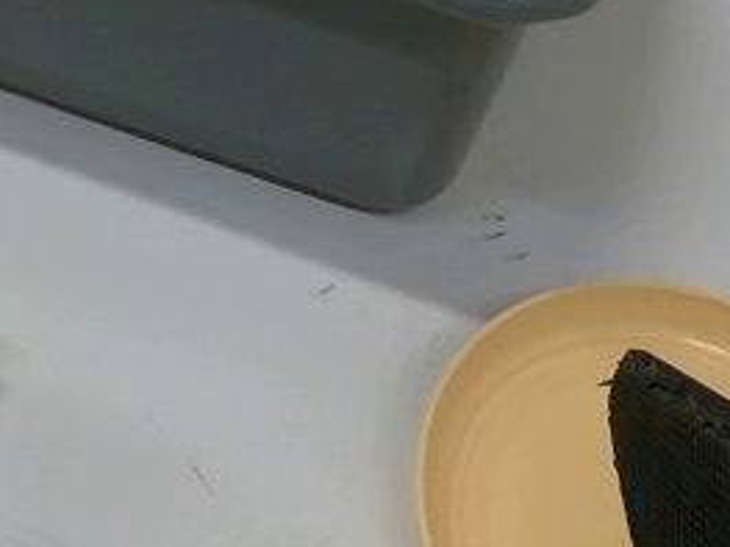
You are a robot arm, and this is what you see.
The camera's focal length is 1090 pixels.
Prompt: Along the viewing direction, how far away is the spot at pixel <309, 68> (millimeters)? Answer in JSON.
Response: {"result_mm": 395}

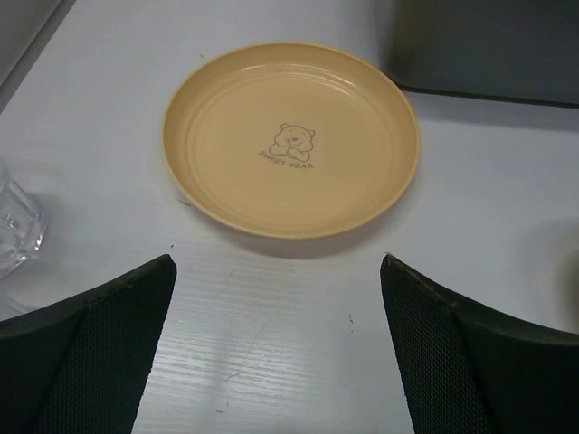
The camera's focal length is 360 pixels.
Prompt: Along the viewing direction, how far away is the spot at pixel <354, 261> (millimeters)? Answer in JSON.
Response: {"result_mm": 247}

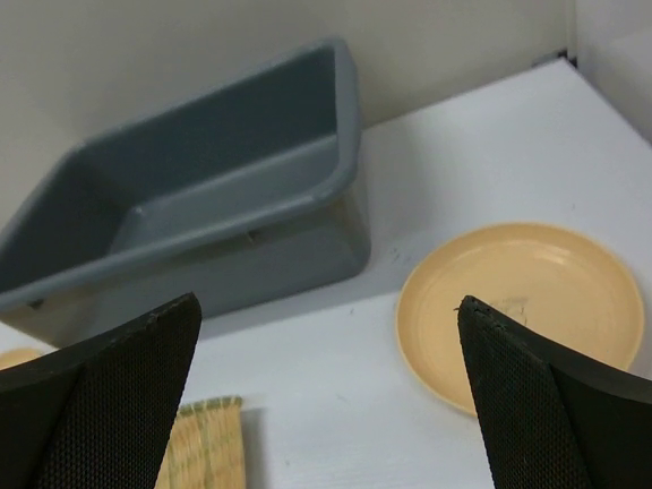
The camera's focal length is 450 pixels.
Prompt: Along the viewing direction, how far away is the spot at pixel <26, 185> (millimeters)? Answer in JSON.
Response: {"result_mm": 823}

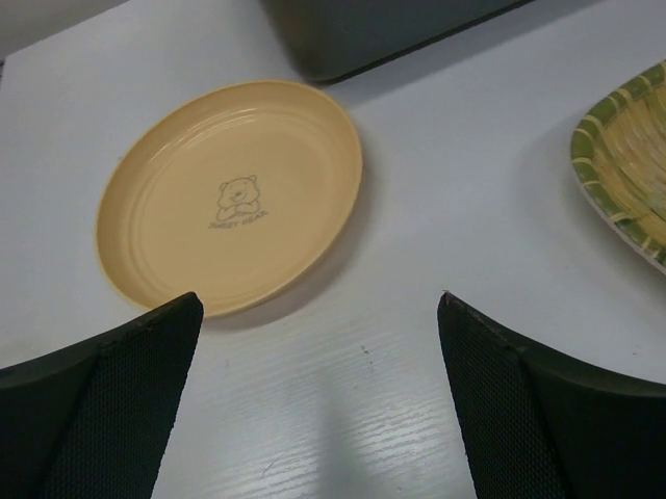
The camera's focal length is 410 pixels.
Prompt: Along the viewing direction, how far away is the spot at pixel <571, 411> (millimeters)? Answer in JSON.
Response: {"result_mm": 64}

